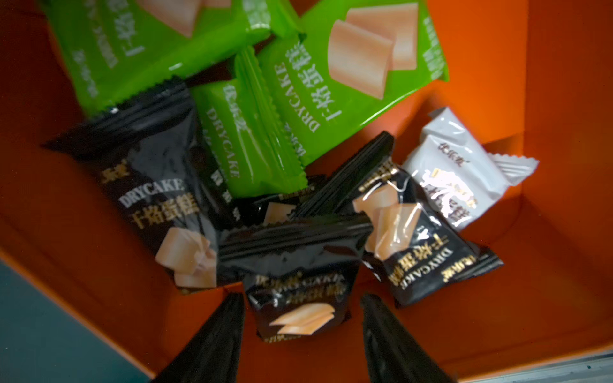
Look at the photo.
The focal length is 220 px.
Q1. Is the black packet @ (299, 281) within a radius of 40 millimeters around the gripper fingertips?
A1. Yep

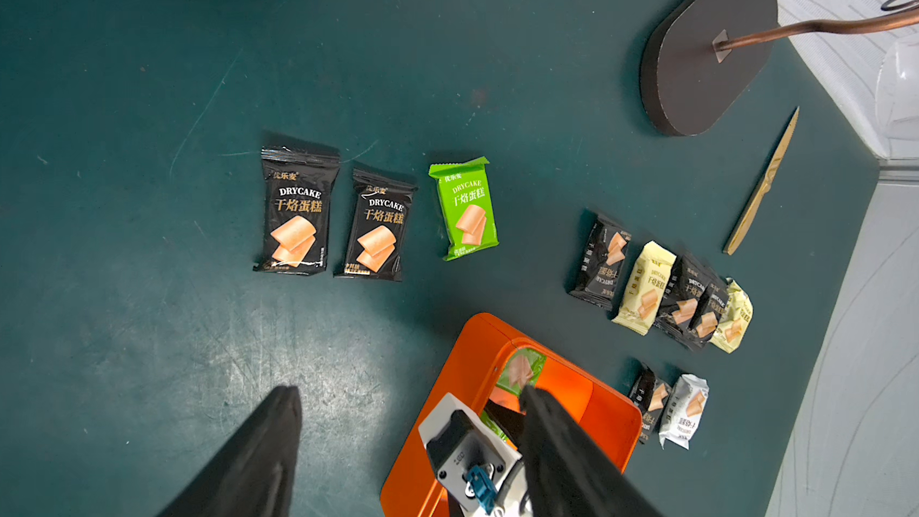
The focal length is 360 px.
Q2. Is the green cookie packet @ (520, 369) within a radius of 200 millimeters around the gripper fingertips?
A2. Nope

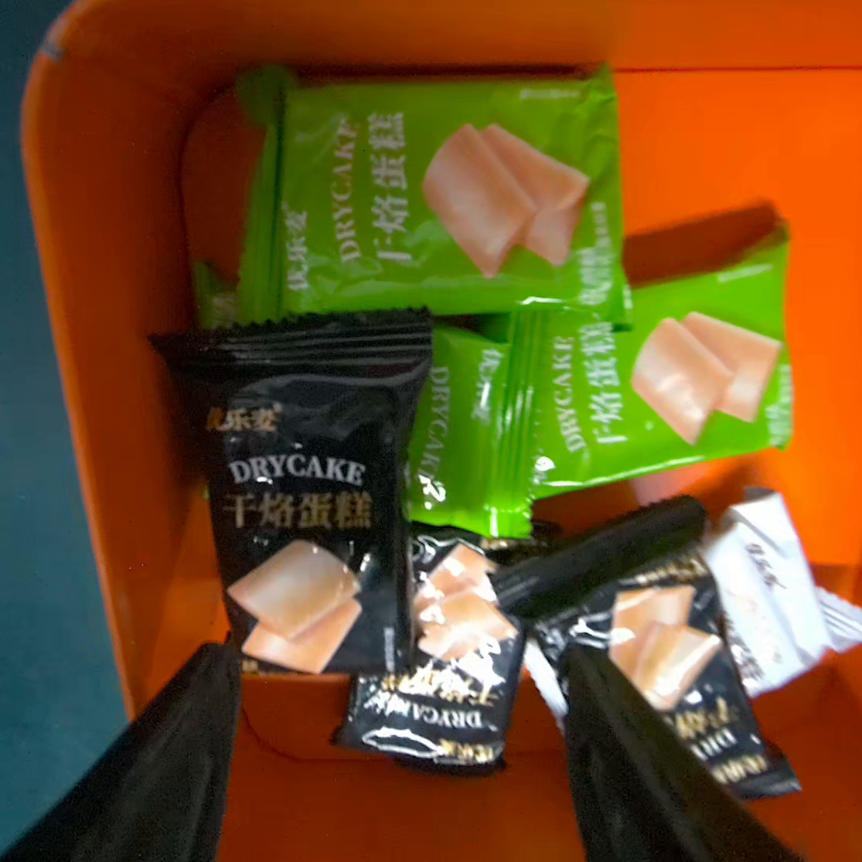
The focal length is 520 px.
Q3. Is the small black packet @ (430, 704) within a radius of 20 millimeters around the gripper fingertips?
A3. Nope

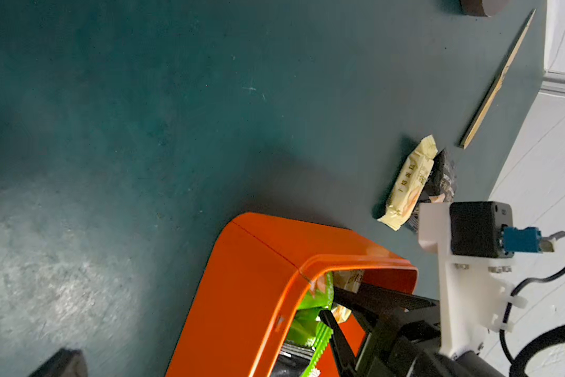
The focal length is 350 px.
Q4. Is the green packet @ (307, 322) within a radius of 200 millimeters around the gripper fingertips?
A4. Yep

